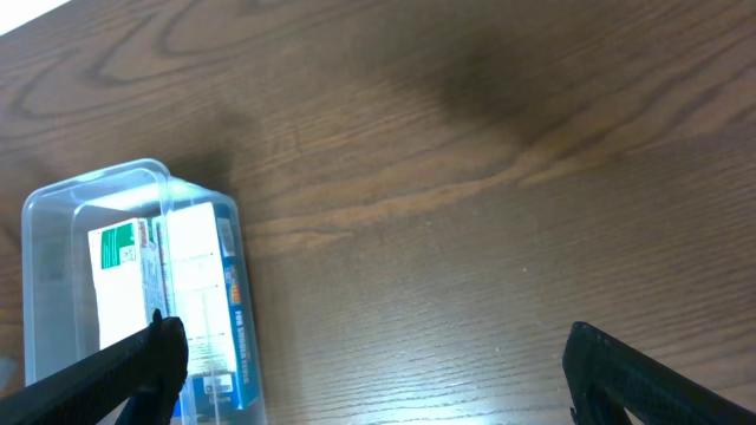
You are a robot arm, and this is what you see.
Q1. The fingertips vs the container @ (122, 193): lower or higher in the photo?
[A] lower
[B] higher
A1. A

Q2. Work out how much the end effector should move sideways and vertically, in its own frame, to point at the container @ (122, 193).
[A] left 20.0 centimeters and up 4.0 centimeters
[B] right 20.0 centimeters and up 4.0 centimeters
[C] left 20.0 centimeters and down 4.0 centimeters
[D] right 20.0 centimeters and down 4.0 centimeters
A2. C

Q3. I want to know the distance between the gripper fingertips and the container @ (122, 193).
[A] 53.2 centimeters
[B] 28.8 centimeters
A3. B

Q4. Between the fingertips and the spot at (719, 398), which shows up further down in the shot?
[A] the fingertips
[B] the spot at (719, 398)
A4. B

